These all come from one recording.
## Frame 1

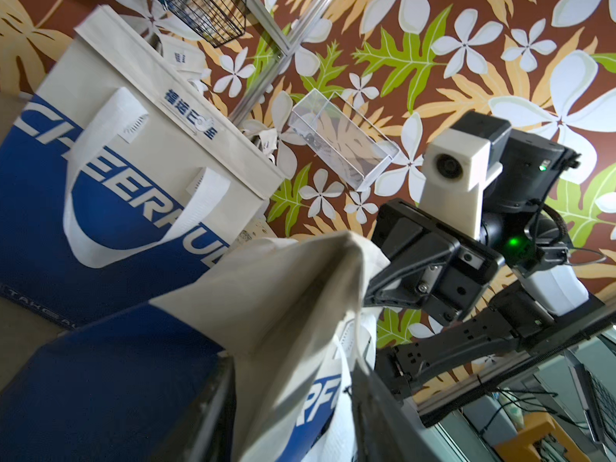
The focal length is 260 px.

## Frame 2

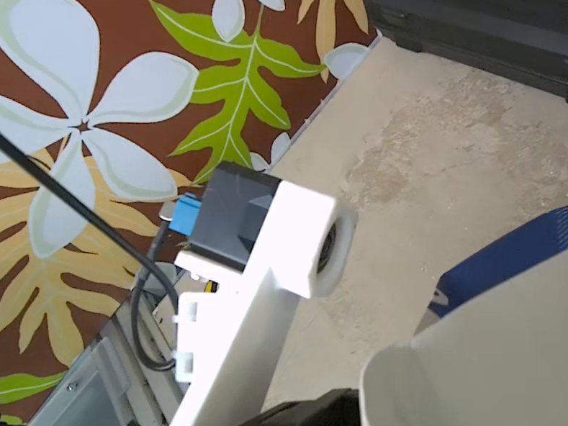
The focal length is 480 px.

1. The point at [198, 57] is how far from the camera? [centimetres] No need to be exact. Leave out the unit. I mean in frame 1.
42
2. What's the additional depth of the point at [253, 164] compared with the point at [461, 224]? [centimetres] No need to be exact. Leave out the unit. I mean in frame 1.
3
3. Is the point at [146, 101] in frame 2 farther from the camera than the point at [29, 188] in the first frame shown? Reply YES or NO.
YES
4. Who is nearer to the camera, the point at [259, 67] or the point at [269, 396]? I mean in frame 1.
point at [269, 396]
